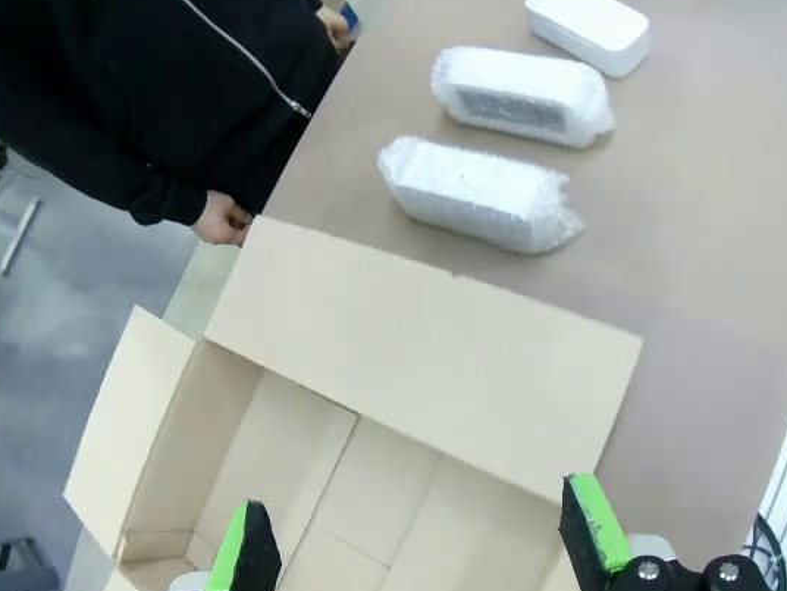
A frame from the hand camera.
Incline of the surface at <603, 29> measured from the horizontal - 1°
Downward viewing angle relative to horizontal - 62°
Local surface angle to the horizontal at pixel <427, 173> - 2°
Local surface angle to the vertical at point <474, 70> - 88°
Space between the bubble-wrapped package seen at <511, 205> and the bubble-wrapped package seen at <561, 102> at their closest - 6.2 centimeters
